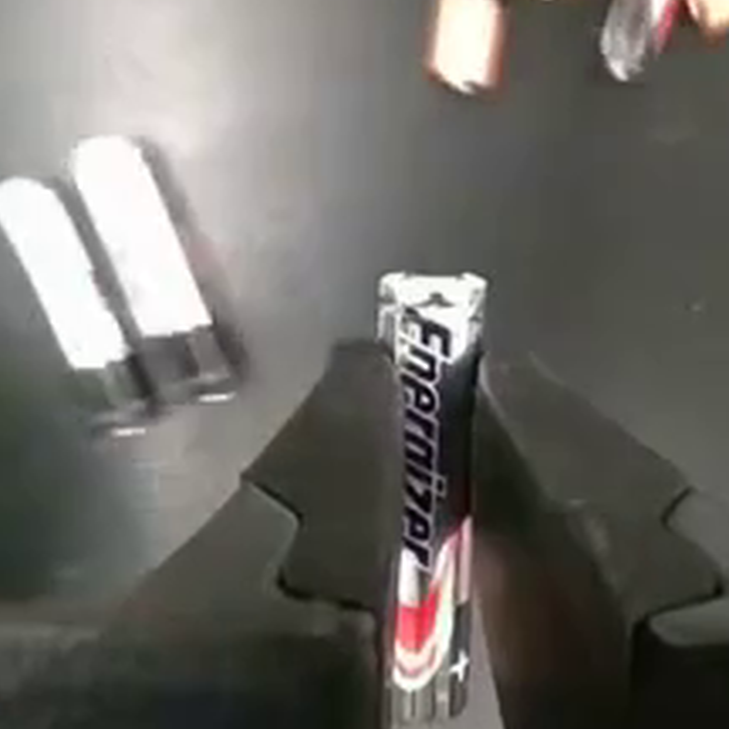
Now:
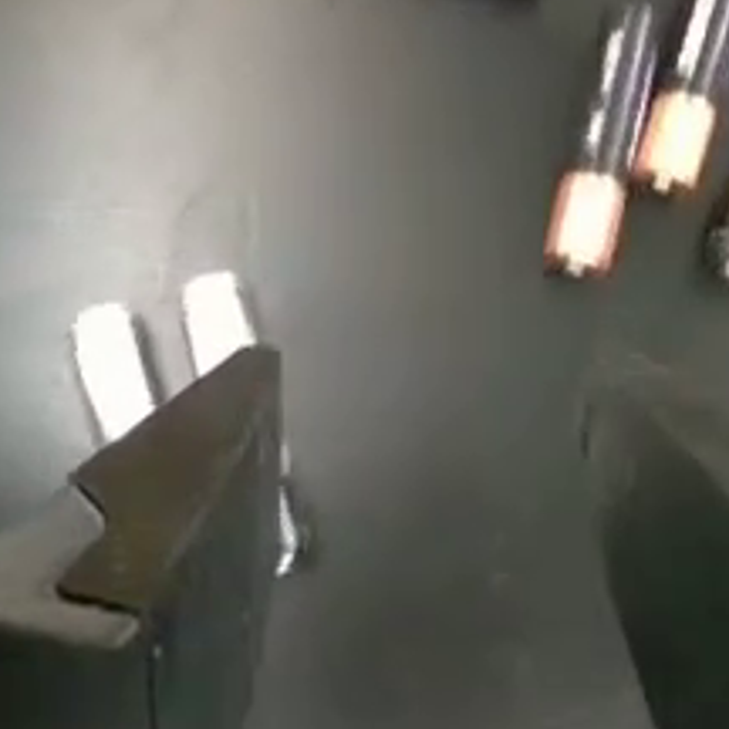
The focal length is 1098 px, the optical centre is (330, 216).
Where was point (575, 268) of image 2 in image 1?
[461, 84]
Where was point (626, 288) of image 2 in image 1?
[521, 87]
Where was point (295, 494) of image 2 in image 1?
[224, 325]
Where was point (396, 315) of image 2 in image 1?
[293, 147]
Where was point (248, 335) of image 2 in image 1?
[152, 186]
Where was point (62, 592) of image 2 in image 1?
on the gripper
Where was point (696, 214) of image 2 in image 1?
[584, 5]
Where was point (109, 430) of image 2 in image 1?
[40, 288]
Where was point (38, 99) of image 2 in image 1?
out of view
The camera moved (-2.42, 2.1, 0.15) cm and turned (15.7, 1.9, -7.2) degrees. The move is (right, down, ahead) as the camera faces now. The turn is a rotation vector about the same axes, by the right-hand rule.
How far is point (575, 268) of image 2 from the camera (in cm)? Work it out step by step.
Same point in image 1: (461, 84)
Lens distortion: small
Without the rotation = (461, 84) rotated by (-15.7, -1.9, 7.2) degrees = (421, 401)
Shift in x = 421 - 575 = -154 px
Pixels from centre = 421 - 330 = 91 px
Depth = (focal length * move right - pixels from centre * move ahead) / shift = (1098 * (-2.42) - 91 * 0.15) / (-154) = (-2657.16 - 13.65) / (-154) = -2670.81 / (-154) = 17.3 cm
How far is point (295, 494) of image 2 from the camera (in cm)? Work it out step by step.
Same point in image 1: (224, 325)
Lens distortion: small
Without the rotation = (224, 325) rotated by (-15.7, -1.9, 7.2) degrees = (145, 628)
Shift in x = 145 - 295 = -150 px
Pixels from centre = 145 - 330 = -185 px
Depth = (focal length * move right - pixels from centre * move ahead) / shift = (1098 * (-2.42) - (-185) * 0.15) / (-150) = (-2657.16 - (-27.75)) / (-150) = -2629.41 / (-150) = 17.5 cm
